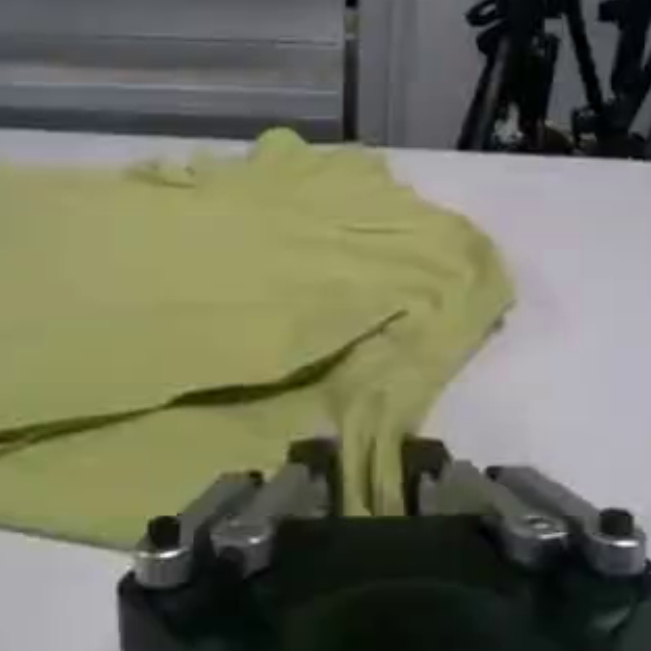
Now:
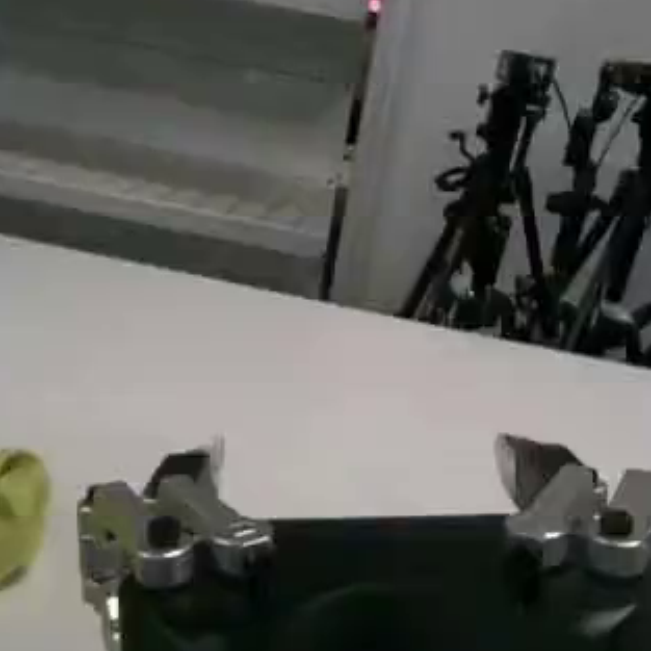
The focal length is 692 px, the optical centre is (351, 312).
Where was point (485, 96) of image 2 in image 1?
out of view
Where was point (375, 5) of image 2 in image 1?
out of view
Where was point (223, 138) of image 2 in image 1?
[223, 11]
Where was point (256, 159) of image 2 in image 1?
[263, 29]
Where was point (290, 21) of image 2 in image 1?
out of view
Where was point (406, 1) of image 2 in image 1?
out of view
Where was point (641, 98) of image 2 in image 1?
out of view
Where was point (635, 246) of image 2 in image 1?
out of view
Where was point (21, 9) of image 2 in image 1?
out of view
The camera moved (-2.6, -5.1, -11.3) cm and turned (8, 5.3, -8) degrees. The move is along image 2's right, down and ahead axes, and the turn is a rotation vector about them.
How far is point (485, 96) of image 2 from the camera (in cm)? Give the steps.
Match in image 1: out of view, so can't triangulate
Depth by eye: about 117.5 cm
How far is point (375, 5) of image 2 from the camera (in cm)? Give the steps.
Match in image 1: out of view, so can't triangulate
Depth by eye: about 88.2 cm
